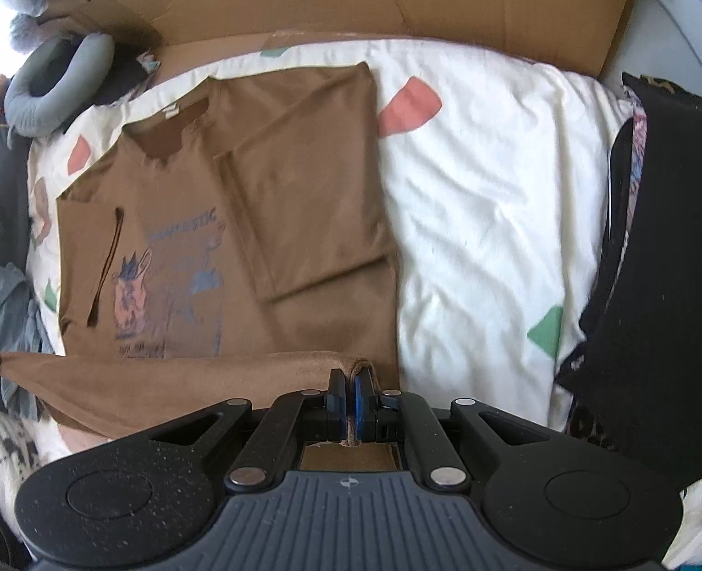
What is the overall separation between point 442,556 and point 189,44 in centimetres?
74.0

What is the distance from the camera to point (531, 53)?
25.4cm

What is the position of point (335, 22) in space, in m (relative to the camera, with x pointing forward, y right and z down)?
(0.339, -0.020, -0.341)

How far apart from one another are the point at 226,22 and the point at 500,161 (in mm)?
486

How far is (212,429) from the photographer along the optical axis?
69 mm

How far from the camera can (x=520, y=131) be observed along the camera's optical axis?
251mm

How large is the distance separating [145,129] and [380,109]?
0.36 metres

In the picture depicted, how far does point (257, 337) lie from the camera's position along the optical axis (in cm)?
29.9

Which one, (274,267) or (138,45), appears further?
(138,45)

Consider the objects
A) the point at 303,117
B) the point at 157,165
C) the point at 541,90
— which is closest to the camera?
the point at 541,90

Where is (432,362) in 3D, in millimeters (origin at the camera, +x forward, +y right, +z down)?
(248, 62, 58)

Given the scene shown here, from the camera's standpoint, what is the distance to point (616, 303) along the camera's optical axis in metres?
0.16

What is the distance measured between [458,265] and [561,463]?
226 mm

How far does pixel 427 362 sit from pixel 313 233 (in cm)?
14.6

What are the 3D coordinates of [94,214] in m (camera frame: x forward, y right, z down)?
(0.388, -0.383, -0.109)

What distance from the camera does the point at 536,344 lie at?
0.23 meters

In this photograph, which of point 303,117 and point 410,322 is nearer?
point 410,322

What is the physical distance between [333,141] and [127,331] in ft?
1.08

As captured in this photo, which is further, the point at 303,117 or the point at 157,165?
the point at 157,165

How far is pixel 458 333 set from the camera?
24.9 centimetres

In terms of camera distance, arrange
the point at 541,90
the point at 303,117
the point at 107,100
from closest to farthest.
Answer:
the point at 541,90 → the point at 303,117 → the point at 107,100

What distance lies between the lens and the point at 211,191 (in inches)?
13.16

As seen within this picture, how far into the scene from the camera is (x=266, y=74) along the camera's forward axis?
13.53 inches
